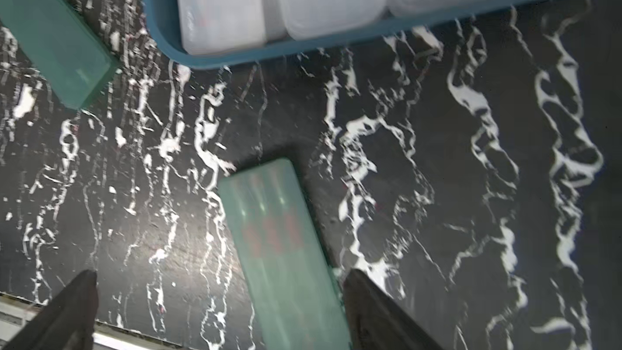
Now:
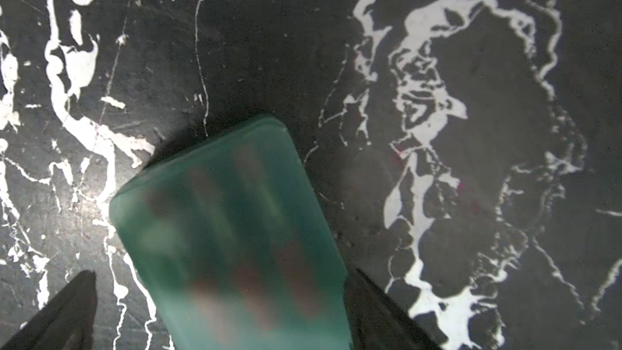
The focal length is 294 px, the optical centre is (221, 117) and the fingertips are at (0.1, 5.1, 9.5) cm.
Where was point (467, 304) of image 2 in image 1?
[383, 269]
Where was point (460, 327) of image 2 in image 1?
[381, 282]
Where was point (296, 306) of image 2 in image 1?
[290, 240]
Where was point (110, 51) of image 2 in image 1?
[223, 125]
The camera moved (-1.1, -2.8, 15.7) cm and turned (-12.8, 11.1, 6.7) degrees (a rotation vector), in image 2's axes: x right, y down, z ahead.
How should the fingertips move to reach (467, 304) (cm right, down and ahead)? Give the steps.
Same point in image 1: (383, 269)
Lens distortion: small
With the camera's turn undone = (383, 269) rotated by (12.8, -11.1, -6.7) degrees = (317, 171)
Parallax in x = 317 - 467 = -150 px
Pixels from centre = 317 - 221 = 96 px
Depth = (focal length · move right - pixels from centre · move ahead) / parallax = (294 · (-1.1) - 96 · 15.7) / (-150) = (-323.4 - 1507.2) / (-150) = -1830.6 / (-150) = 12.2 cm
Right of the camera ≈ 10.2 cm
Down from the camera ≈ 7.2 cm
Offset = (right, down, depth) - fingertips = (10.2, 7.2, 12.2) - (0.1, 5.1, 9.5) = (10.1, 2.1, 2.7) cm
Between the fingers? no
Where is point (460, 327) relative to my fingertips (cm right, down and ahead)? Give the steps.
Same point in image 1: (381, 282)
Lens distortion: small
With the camera's turn undone = (381, 282) rotated by (12.8, -11.1, -6.7) degrees = (315, 182)
Parallax in x = 315 - 460 = -145 px
Pixels from centre = 315 - 221 = 94 px
Depth = (focal length · move right - pixels from centre · move ahead) / parallax = (294 · (-1.1) - 94 · 15.7) / (-145) = (-323.4 - 1475.8) / (-145) = -1799.2 / (-145) = 12.4 cm
Right of the camera ≈ 10.1 cm
Down from the camera ≈ 8.3 cm
Offset = (right, down, depth) - fingertips = (10.1, 8.3, 12.4) - (0.1, 5.1, 9.5) = (10.0, 3.2, 2.9) cm
Between the fingers? no
